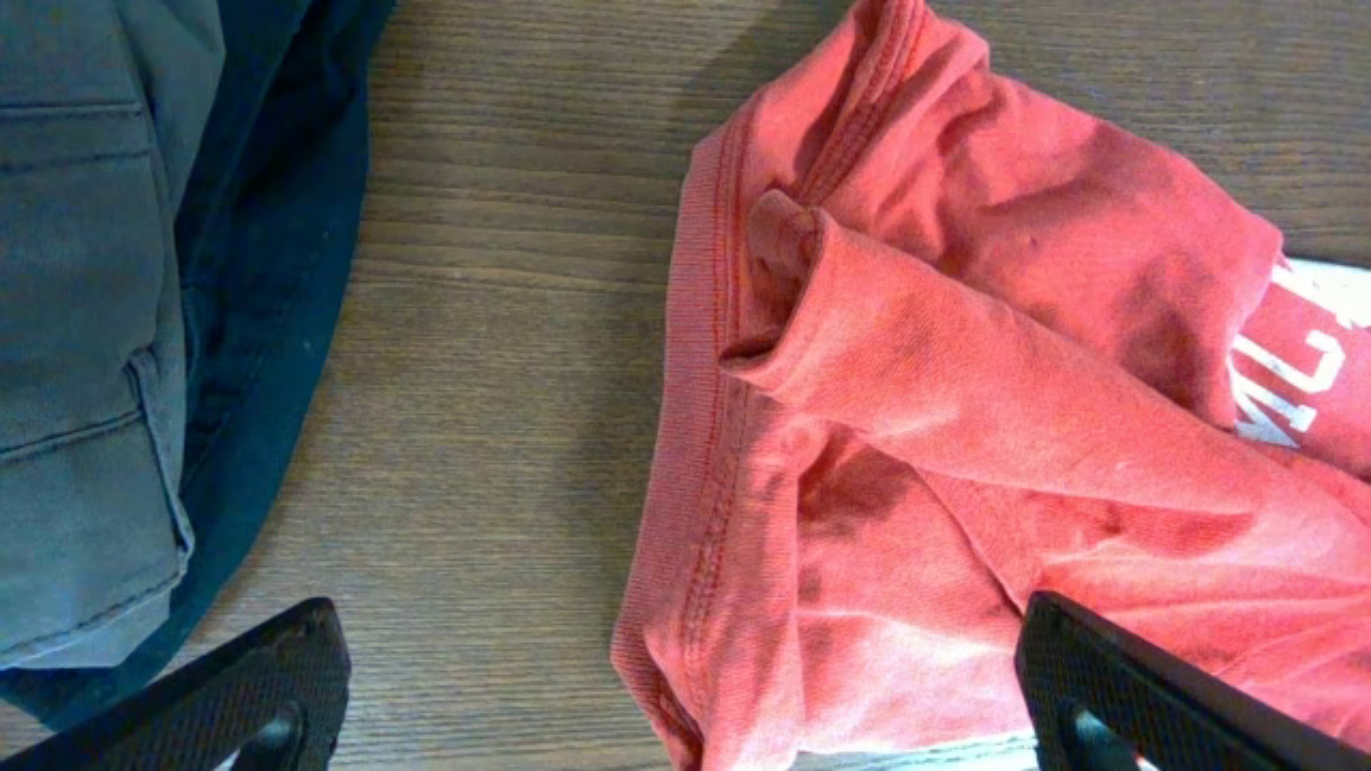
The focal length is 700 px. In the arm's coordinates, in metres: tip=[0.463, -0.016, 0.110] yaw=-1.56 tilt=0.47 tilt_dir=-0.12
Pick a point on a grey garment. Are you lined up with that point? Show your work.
Grey garment: pixel (112, 63)
Spot straight below the gripper: (658, 504)
Error right in the image ≈ -0.109 m
Error up in the image ≈ 0.096 m
Image right, in the arm's axes = (cos(yaw), sin(yaw)) = (cos(-1.56), sin(-1.56)) = (0.011, -1.000)
Image up, in the arm's axes = (-sin(yaw), cos(yaw)) = (1.000, 0.011)
Move = error right * image right + error up * image up = -0.109 * (0.011, -1.000) + 0.096 * (1.000, 0.011) = (0.095, 0.110) m
Goal = tip + move = (0.463, -0.016) + (0.095, 0.110) = (0.558, 0.094) m
Distance to move = sqrt(0.095^2 + 0.110^2) = 0.145 m
Lined up (within 0.02 m)? 0.145 >= 0.02, so no
